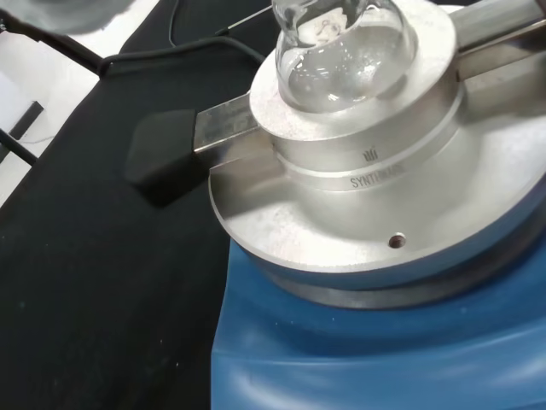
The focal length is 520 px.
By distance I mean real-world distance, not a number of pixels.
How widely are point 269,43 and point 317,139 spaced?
31.1 centimetres

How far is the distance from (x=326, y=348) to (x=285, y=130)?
7.9 cm

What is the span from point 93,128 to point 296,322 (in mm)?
361

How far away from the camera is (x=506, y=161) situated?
170mm

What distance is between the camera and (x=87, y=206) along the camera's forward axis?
418mm

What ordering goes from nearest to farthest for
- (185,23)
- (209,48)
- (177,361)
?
(177,361)
(209,48)
(185,23)

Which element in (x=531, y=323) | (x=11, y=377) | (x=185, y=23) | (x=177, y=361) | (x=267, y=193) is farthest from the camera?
(x=185, y=23)

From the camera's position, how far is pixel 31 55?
2630mm

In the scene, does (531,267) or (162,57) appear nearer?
(531,267)

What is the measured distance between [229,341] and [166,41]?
41.8 cm

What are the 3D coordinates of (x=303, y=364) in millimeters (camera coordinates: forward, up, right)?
(186, -56, 10)

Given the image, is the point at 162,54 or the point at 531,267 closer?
the point at 531,267

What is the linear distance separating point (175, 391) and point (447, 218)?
182 mm

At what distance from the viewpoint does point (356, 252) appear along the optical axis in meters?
0.17

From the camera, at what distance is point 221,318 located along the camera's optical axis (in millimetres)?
218

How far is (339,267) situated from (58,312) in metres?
0.25

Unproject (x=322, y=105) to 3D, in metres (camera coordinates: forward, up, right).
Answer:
(0.177, 0.034, 0.016)

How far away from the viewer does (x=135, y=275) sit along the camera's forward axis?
0.34 meters

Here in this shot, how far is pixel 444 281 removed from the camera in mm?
177

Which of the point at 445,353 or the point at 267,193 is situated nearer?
the point at 445,353

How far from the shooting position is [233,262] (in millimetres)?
238

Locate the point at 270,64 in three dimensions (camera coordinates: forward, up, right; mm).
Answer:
(209, 57, -2)

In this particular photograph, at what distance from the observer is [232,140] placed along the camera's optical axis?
202 millimetres
